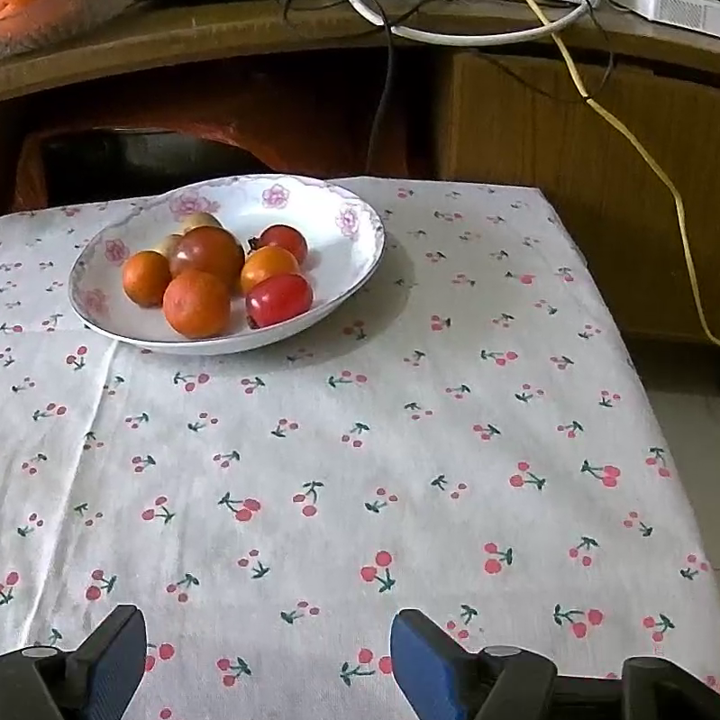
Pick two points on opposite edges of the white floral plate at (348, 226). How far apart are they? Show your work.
True size ≈ 18.2 cm
Edges: (67, 298), (385, 234)
Size in the image = sqrt((385 - 67)^2 + (298 - 234)^2) = 324 px
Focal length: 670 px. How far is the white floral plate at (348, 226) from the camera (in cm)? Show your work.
Distance from the camera = focal length * true size / size in the image = 670 * 18.2 / 324 = 37.6 cm
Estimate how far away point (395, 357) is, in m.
0.337
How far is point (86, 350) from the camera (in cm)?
37.4
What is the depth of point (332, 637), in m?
0.238
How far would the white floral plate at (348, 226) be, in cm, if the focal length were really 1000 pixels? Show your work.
Distance from the camera = focal length * true size / size in the image = 1000 * 18.2 / 324 = 56.2 cm
